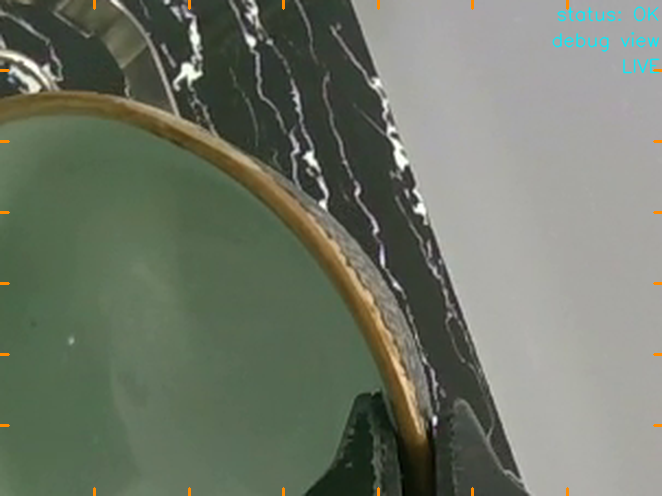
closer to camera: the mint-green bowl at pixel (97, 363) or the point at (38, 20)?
The mint-green bowl at pixel (97, 363)
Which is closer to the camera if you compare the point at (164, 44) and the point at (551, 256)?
The point at (164, 44)
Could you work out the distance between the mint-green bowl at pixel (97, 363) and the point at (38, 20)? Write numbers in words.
Twenty-three centimetres
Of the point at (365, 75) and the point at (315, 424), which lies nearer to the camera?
The point at (315, 424)
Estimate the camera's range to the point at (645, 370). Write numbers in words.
Fifty-two centimetres
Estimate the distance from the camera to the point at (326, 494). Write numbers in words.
Ten centimetres
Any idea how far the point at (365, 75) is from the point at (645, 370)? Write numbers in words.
Twenty-five centimetres
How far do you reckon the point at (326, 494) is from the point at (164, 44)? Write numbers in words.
Thirty-five centimetres
